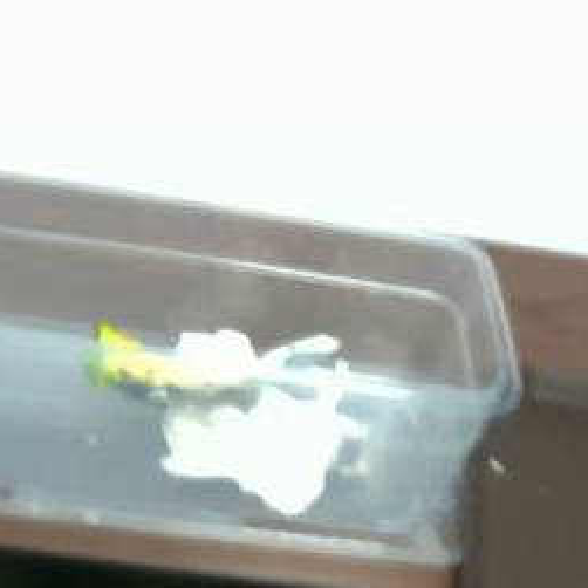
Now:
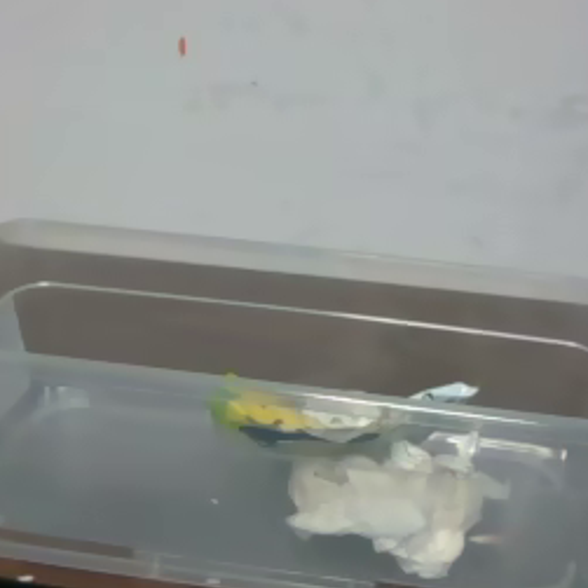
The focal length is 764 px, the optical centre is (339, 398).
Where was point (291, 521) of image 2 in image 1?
[165, 463]
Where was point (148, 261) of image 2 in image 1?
[21, 198]
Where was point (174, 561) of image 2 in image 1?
[53, 498]
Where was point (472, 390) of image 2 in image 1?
[334, 344]
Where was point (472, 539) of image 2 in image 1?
[334, 473]
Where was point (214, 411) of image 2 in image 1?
[86, 368]
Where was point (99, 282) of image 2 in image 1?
out of view
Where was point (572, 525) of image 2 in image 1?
[415, 470]
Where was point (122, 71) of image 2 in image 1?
out of view
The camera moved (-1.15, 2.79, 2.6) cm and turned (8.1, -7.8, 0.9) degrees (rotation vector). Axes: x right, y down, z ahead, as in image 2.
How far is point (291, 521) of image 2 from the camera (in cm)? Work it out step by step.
In image 1: (165, 463)
Lens distortion: small
Without the rotation = (165, 463) rotated by (-8.1, 7.8, -0.9) degrees = (271, 573)
Disparity in y = 573 - 521 = 52 px
Pixels from centre = 573 - 398 = 175 px
Depth = (focal length · move down - pixels from centre · move ahead) / disparity = (764 · 2.79 - 175 · 2.6) / 52 = (2131.56 - 455) / 52 = 1676.56 / 52 = 32.2 cm
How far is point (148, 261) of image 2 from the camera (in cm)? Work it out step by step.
In image 1: (21, 198)
Lens distortion: small
Without the rotation = (21, 198) rotated by (-8.1, 7.8, -0.9) degrees = (142, 320)
Disparity in y = 320 - 261 = 59 px
Pixels from centre = 320 - 398 = -78 px
Depth = (focal length · move down - pixels from centre · move ahead) / disparity = (764 · 2.79 - (-78) · 2.6) / 59 = (2131.56 - (-202.8)) / 59 = 2334.36 / 59 = 39.6 cm
